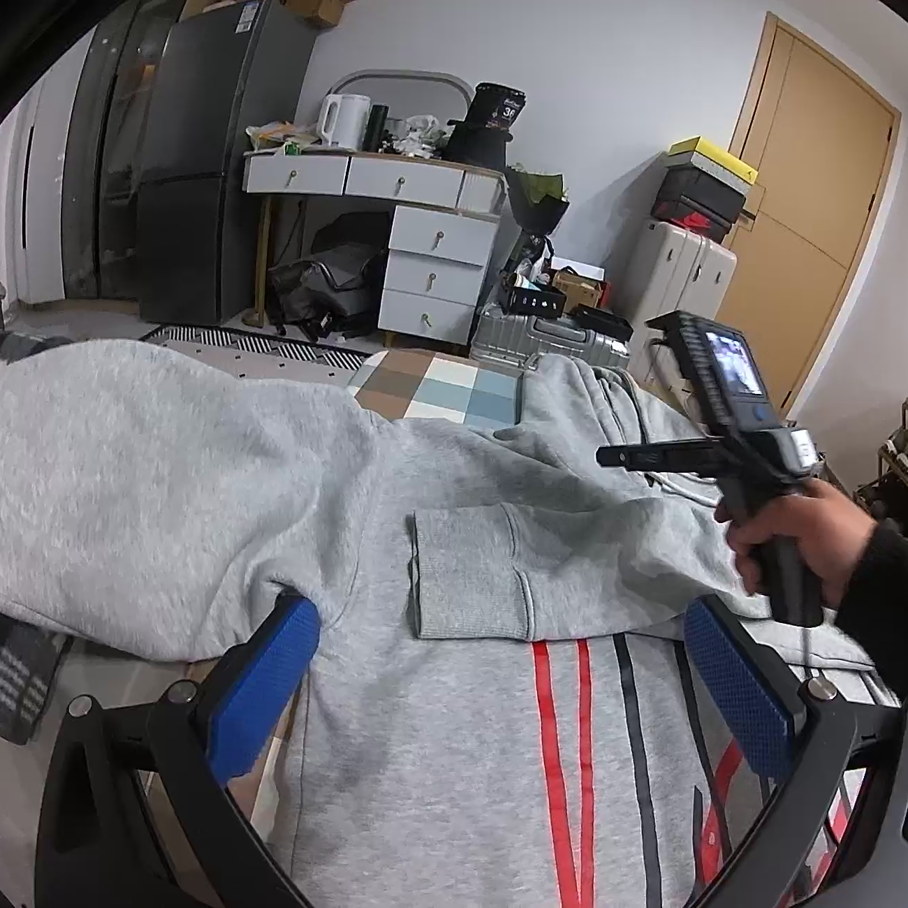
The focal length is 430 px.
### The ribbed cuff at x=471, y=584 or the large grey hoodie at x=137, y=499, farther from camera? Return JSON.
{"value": "ribbed cuff"}

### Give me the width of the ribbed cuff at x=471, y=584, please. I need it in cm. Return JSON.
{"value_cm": 7.3}

